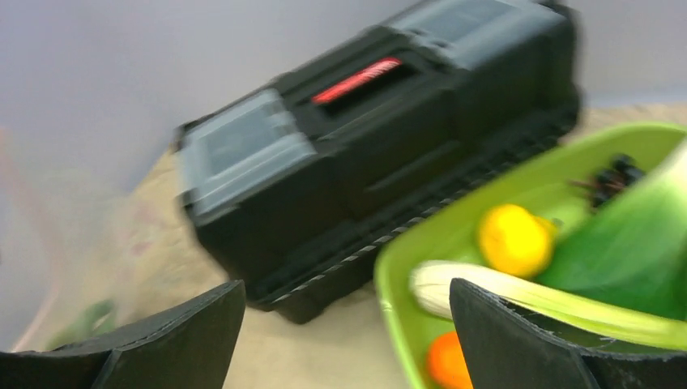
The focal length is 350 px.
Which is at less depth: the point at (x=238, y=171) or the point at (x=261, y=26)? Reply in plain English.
The point at (x=238, y=171) is closest.
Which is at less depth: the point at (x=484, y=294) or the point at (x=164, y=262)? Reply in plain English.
The point at (x=484, y=294) is closest.
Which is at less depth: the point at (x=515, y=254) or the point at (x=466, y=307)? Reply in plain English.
The point at (x=466, y=307) is closest.
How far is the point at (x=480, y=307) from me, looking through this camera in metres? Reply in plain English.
Approximately 0.112 metres.
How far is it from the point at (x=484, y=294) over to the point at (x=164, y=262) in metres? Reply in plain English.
I'd say 0.570 metres.
